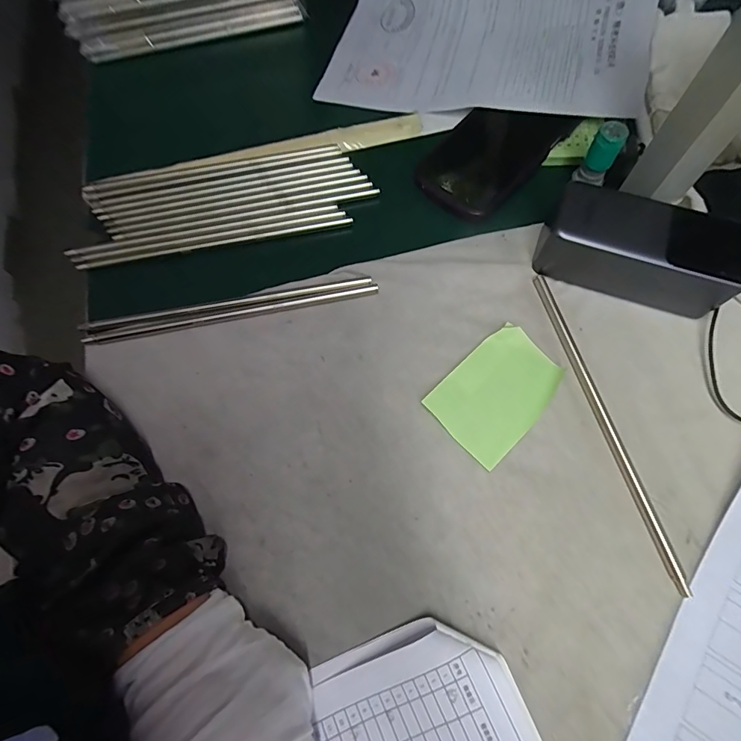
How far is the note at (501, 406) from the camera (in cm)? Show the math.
Edges: (453, 438), (541, 350)
Real span ≈ 8.6 cm
Span in the image = √((541 - 453)² + (438 - 350)²) = 124 px
Focal length ≈ 420 px
Distance from the camera = focal length · real span / span in the image = 420 · 8.6 / 124 = 29.1 cm
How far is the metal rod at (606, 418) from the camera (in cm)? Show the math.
Edges: (535, 276), (688, 598)
Real span ≈ 24.4 cm
Span in the image = √((688 - 535)² + (598 - 276)²) = 357 px
Distance from the camera = focal length · real span / span in the image = 420 · 24.4 / 357 = 28.7 cm
